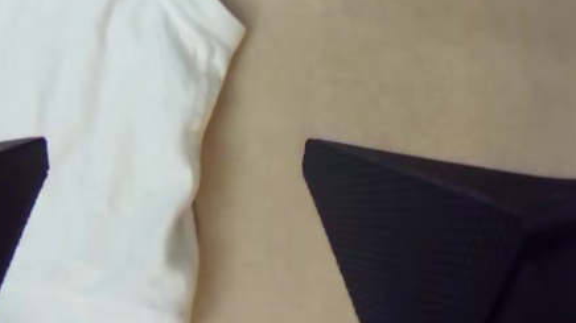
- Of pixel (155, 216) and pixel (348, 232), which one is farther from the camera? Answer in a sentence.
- I think pixel (155, 216).
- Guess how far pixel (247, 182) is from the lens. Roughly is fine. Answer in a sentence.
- It's about 21 cm away.
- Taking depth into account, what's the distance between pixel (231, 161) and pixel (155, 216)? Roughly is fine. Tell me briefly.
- Estimated: 5 cm.
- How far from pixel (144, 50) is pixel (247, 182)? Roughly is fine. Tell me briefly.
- Estimated: 8 cm.
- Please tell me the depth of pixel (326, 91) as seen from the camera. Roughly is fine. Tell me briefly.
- Roughly 20 cm from the viewpoint.
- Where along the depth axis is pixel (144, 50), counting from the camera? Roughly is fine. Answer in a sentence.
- It's about 21 cm away.
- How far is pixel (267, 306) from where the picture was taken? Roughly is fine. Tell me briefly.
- Roughly 21 cm from the viewpoint.
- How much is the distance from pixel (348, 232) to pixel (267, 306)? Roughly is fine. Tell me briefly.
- Close to 13 cm.
